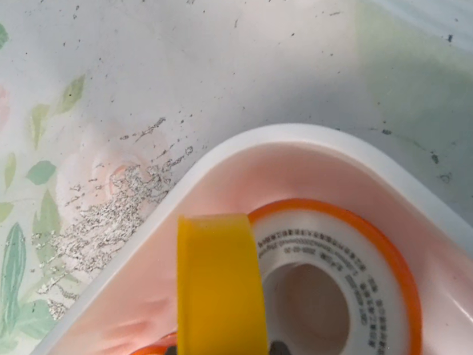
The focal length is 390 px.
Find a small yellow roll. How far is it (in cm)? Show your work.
Location: (218, 289)
Edges: (176, 333), (266, 328)
Size in pixels = sqrt((266 - 176)**2 + (333 - 328)**2) = 90 px
Actual size ~ 1.8 cm
Distance from the camera = focal length * actual size / size in pixels = 390 * 1.8 / 90 = 7.8 cm
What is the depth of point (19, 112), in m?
0.29
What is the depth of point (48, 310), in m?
0.25
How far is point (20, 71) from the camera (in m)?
0.30
